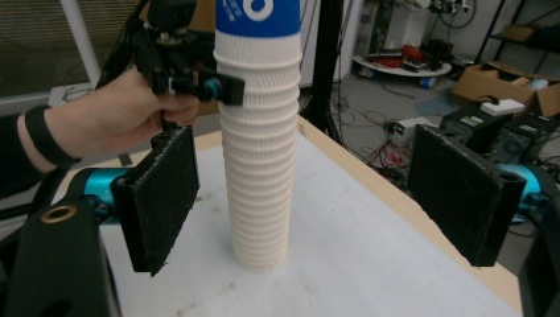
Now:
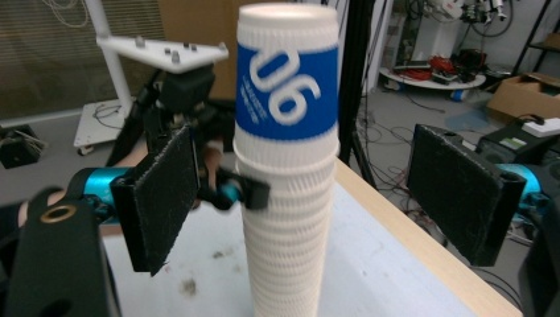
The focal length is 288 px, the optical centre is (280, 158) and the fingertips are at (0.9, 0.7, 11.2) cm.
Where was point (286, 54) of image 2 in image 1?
out of view
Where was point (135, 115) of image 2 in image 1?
[123, 41]
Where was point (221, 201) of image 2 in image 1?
[203, 93]
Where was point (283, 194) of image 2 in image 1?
[255, 90]
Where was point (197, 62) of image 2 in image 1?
out of view
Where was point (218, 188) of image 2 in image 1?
[200, 83]
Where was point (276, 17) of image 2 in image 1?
out of view
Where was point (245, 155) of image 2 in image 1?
[223, 56]
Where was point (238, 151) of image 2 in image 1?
[218, 55]
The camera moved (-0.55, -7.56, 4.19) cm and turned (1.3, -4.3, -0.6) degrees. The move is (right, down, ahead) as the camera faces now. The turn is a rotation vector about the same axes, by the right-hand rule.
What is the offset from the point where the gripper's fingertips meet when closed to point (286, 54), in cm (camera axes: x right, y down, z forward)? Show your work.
In image 1: out of view, so can't triangulate
Depth by eye ≈ 15.0 cm
Right of the camera = (x − centre x) × depth / focal length = (286 − 280) × 15.0 / 288 = 0.3 cm
Down from the camera = (y − centre y) × depth / focal length = (54 − 158) × 15.0 / 288 = -5.4 cm
From the fingertips = (right, down, depth) − fingertips = (0.3, -5.4, 15.0) − (0.9, 0.7, 11.2) = (-0.6, -6.1, 3.8) cm
Between the fingers? no
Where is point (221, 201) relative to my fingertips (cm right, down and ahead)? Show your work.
In image 1: (203, 93)
Lens distortion: small
Without the rotation = (203, 93) rotated by (-1.3, 4.3, 0.6) degrees = (227, 100)
Shift in y = 100 − 201 = -101 px
Pixels from centre = 100 − 158 = -58 px
Depth = (focal length × move down − pixels from centre × move ahead) / shift = (288 × (-7.56) − (-58) × 4.19) / (-101) = (-2177.28 − (-243.02)) / (-101) = -1934.26 / (-101) = 19.2 cm
Right of the camera = (x − centre x) × depth / focal length = (221 − 280) × 19.2 / 288 = -3.9 cm
Down from the camera = (y − centre y) × depth / focal length = (201 − 158) × 19.2 / 288 = 2.9 cm
From the fingertips = (right, down, depth) − fingertips = (-3.9, 2.9, 19.2) − (0.9, 0.7, 11.2) = (-4.8, 2.2, 8.0) cm
Between the fingers? no
